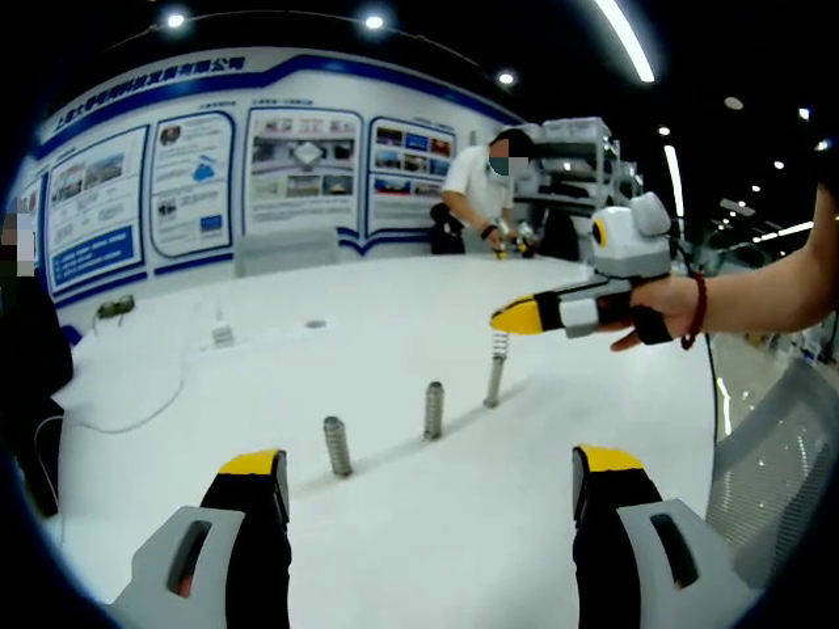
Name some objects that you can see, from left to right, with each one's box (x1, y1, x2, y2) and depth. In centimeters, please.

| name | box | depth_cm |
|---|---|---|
| white power adapter | [211, 303, 235, 349] | 35.3 |
| gray mesh chair | [235, 228, 338, 276] | 91.7 |
| metal spring | [324, 417, 353, 477] | 17.3 |
| metal spring | [425, 381, 444, 440] | 22.1 |
| white storage shelf | [535, 136, 620, 208] | 183.5 |

